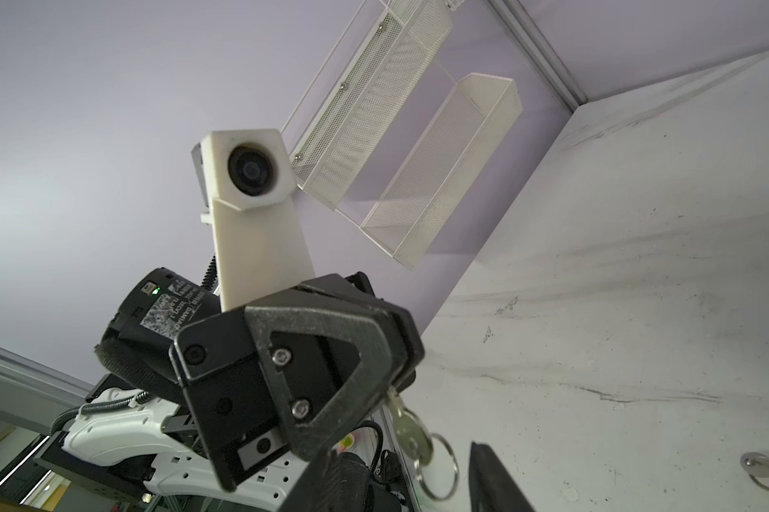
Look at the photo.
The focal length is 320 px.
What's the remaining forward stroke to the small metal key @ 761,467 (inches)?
3.3
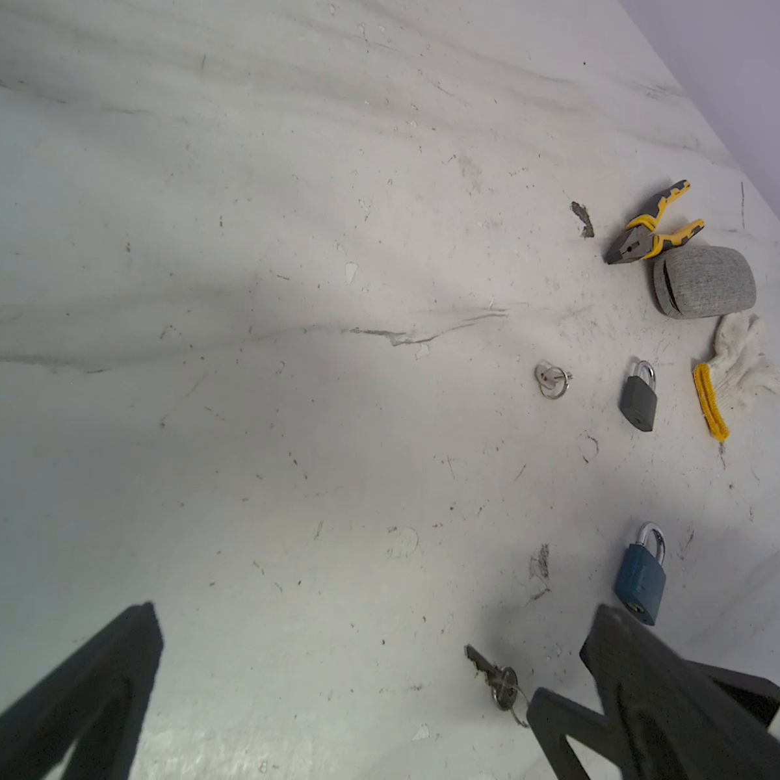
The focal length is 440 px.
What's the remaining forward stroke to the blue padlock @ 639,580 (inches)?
5.6
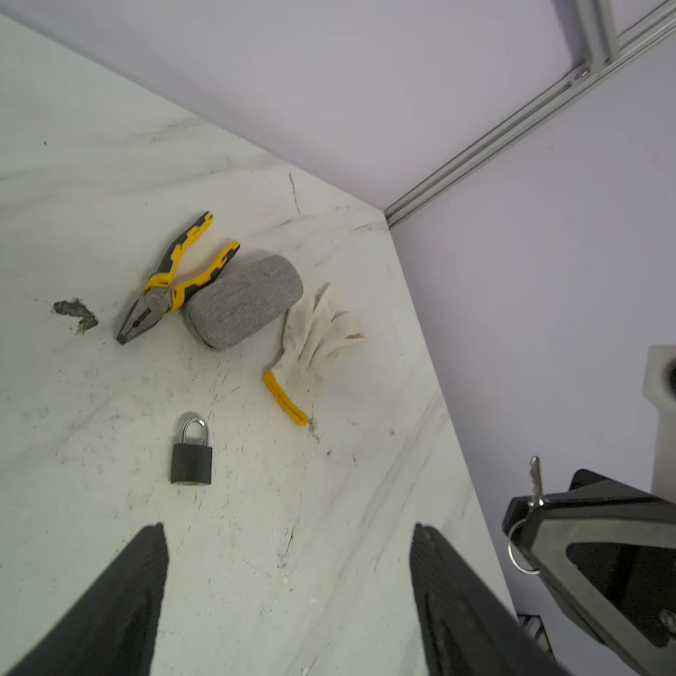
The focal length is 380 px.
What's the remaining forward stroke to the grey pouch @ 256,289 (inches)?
11.9
